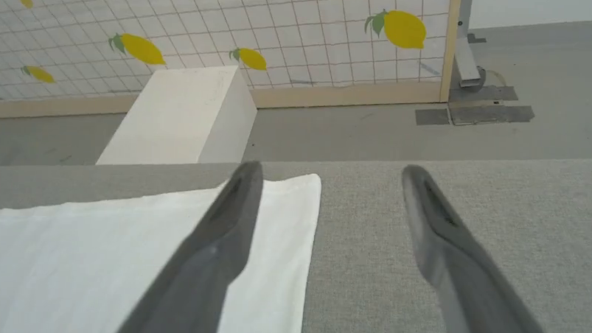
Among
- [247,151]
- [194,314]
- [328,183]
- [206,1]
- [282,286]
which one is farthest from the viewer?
[247,151]

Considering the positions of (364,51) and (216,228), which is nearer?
(216,228)

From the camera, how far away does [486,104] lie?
774mm

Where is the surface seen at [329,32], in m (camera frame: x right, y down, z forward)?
(0.068, -0.273, 0.718)

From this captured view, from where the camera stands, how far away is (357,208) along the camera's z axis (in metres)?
0.288

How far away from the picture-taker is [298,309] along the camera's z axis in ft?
0.799

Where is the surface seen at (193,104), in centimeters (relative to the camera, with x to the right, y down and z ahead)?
(-21.5, -13.1, 77.3)

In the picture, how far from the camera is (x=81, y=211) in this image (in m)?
0.347

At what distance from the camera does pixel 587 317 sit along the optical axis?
0.205 metres

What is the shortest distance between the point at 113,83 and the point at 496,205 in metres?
0.958

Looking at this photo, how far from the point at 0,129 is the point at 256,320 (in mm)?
1292

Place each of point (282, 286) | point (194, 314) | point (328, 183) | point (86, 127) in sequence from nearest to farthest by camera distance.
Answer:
point (194, 314) < point (282, 286) < point (328, 183) < point (86, 127)

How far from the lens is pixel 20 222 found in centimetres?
35.4

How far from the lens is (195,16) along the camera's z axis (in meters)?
0.744

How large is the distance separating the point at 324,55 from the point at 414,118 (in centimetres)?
24.9

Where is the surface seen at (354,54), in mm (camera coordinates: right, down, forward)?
(126, -237, 747)

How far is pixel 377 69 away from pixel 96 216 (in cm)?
61.5

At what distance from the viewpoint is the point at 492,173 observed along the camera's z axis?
0.291 metres

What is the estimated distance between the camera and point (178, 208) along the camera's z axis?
0.324 meters

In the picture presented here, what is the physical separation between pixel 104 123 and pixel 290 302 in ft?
3.199

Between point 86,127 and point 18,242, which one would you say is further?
point 86,127

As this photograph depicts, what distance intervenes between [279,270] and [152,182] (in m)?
0.170

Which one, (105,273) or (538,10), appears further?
(538,10)
